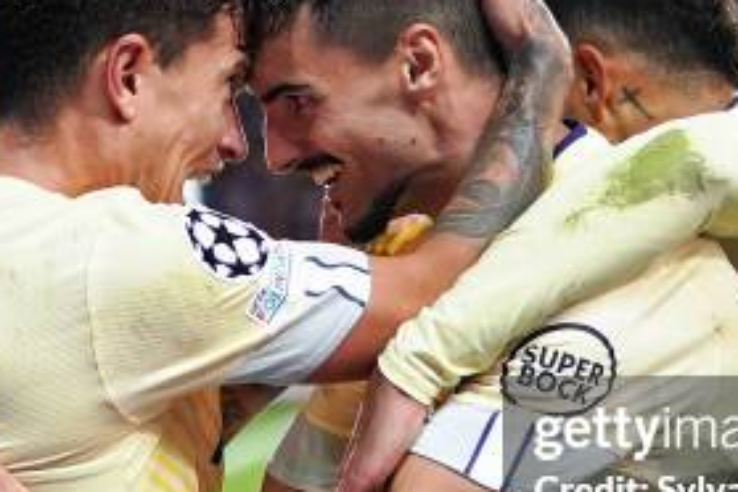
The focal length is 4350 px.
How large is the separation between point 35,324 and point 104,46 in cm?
59

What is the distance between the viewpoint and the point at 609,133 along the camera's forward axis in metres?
7.08

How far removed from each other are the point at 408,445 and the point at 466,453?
97 mm

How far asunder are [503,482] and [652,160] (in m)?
0.59

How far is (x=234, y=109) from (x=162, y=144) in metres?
0.25

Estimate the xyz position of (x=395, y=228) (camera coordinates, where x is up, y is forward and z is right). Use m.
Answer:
(0.03, 6.92, 0.04)

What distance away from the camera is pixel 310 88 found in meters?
6.47

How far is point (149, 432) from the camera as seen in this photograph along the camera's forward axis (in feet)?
19.5

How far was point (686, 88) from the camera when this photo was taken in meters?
7.06

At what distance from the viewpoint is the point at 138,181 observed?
6.28m

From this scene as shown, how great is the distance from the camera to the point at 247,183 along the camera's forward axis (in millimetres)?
55377

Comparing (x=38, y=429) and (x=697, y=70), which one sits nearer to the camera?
(x=38, y=429)

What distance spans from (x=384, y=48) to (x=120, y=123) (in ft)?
1.54

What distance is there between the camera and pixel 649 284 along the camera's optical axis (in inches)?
234

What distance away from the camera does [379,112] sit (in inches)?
255

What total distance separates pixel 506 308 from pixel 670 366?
24cm

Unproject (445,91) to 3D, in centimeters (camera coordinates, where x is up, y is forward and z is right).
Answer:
(23, 650, 11)

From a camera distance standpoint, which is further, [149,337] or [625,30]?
[625,30]

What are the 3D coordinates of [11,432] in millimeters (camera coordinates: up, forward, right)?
(-248, 5786, -475)

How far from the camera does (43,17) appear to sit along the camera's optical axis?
239 inches

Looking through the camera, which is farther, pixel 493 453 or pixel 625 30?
pixel 625 30
